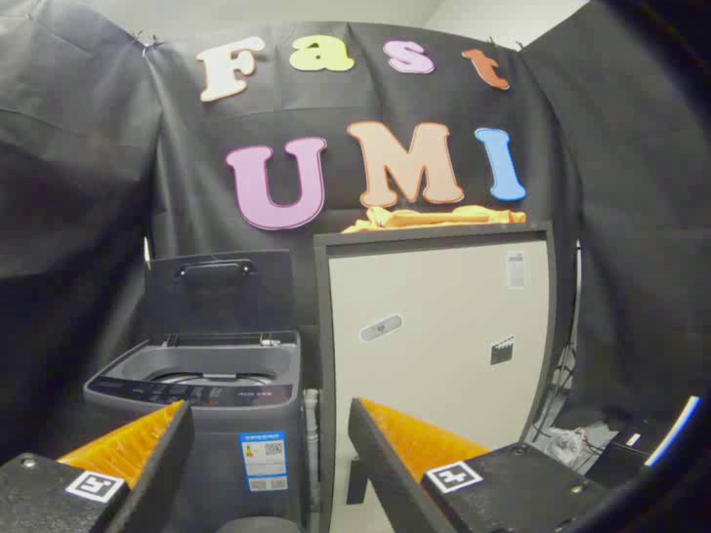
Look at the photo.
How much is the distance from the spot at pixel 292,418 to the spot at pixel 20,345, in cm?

approximately 52.1 centimeters

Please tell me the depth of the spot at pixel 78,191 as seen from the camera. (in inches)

approximately 18.2 inches

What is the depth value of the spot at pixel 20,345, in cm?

approximately 31.5 centimeters

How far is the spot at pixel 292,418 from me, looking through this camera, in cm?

approximately 40.2 centimeters

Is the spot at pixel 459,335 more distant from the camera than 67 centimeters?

no

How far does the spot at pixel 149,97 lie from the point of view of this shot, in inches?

approximately 28.5 inches

